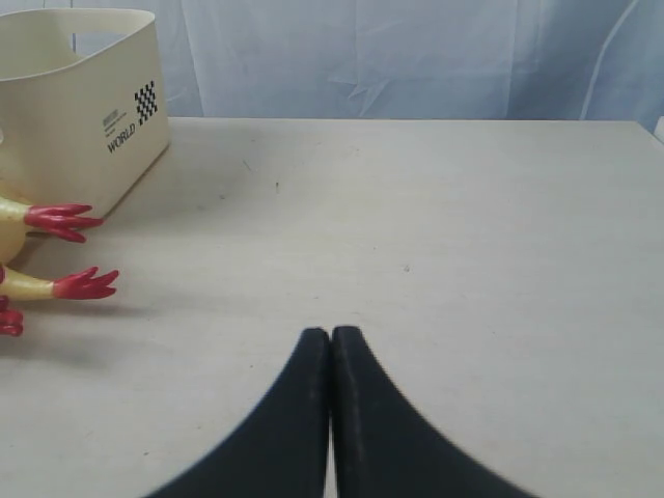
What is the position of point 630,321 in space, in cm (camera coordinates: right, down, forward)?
(20.9, 6.6, 36.0)

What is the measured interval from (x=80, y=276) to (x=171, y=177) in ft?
0.68

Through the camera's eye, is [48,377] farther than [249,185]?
No

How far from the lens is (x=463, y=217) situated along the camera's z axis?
18.53 inches

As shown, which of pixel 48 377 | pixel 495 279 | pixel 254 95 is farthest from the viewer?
pixel 254 95

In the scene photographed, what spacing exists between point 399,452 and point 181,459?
25.1 centimetres

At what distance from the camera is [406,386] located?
1.040 feet

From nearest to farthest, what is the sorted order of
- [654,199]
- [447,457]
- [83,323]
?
[447,457]
[83,323]
[654,199]

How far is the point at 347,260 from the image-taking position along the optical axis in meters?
0.42

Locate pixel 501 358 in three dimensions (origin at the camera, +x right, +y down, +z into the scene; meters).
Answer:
(0.111, 0.085, 0.334)

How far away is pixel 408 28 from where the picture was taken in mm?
700

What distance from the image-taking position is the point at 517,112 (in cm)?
72.7

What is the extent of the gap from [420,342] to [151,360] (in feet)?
0.59

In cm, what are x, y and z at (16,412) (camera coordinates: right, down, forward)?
(-18.7, 11.0, 30.7)

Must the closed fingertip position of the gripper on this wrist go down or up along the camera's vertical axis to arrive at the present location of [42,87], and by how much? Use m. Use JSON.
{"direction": "up", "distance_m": 0.136}

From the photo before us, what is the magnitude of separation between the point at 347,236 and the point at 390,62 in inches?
14.76

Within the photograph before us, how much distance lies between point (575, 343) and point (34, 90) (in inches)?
16.56

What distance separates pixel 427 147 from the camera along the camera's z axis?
591 mm

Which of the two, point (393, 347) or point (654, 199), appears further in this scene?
point (654, 199)

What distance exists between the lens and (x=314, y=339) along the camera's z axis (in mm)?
108

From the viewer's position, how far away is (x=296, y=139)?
0.62m

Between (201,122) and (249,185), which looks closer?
(249,185)

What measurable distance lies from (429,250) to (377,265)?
4.9 centimetres

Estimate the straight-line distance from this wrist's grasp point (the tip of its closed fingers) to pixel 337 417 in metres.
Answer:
0.03

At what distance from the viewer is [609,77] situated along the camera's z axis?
0.68 metres

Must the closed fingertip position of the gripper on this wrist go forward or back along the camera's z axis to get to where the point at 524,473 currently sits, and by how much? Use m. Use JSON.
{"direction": "forward", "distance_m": 0.152}

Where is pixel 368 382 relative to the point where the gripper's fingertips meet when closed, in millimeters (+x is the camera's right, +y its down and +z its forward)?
(5, -7, -31)
